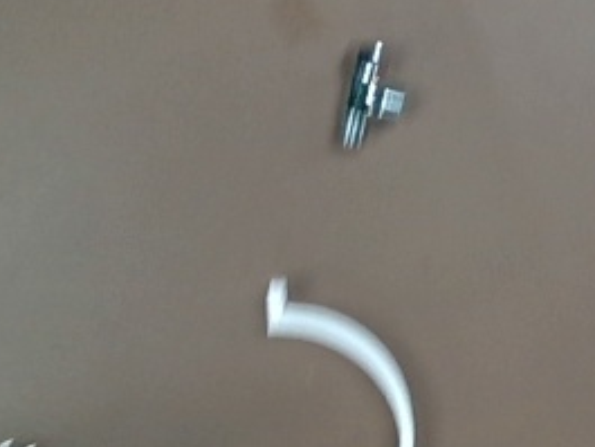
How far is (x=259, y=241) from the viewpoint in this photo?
54.9 cm

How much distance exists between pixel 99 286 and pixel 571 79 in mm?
318

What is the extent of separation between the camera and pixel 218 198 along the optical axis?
0.549 metres

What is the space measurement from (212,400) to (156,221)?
11.7 cm

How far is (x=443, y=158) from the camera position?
1.758 ft

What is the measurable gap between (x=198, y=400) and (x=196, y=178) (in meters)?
0.138

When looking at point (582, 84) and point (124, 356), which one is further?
point (124, 356)

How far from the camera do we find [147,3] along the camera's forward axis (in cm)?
54.2

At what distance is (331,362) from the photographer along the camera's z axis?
551 mm

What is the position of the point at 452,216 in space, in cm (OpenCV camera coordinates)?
(9.7, -0.4, 53.8)

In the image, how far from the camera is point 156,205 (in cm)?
55.2

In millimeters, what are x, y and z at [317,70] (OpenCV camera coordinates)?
(13, -94, 537)

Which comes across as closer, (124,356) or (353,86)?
(353,86)

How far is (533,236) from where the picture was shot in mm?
535

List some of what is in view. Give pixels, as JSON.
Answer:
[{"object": "white half-ring", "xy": [403, 443]}]

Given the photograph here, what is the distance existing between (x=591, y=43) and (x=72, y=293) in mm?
356

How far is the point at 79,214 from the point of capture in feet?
1.824
